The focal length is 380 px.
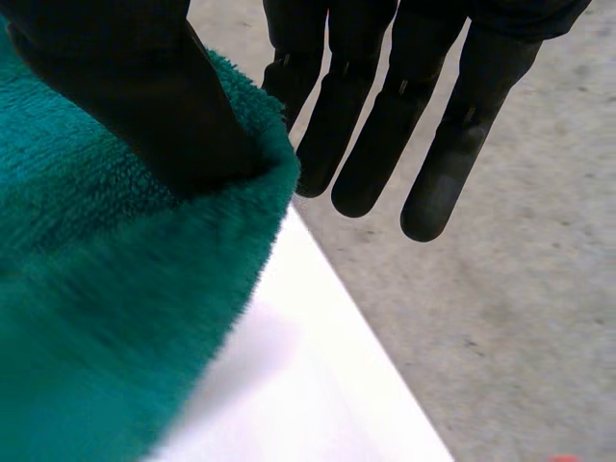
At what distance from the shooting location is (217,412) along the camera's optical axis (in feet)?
0.847

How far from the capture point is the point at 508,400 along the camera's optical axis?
48.6 cm

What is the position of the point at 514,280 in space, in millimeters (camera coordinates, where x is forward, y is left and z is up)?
(481, -268, -67)

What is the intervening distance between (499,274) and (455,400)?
183mm

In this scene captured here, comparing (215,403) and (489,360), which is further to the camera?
(489,360)

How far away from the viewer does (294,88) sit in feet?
0.439

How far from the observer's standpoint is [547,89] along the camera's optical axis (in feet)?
1.521

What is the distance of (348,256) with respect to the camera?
574mm

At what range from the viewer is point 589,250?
0.446m

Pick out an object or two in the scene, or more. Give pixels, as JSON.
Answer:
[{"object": "towel", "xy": [107, 290]}]

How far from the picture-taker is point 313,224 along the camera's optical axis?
598 millimetres

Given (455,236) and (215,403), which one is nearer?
(215,403)

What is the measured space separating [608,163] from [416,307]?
289mm

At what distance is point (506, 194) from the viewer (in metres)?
0.483

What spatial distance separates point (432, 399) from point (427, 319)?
0.371ft

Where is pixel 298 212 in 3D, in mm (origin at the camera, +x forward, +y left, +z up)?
(609, 9, 25)

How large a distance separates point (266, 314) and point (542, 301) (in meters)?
0.348

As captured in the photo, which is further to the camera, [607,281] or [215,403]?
[607,281]
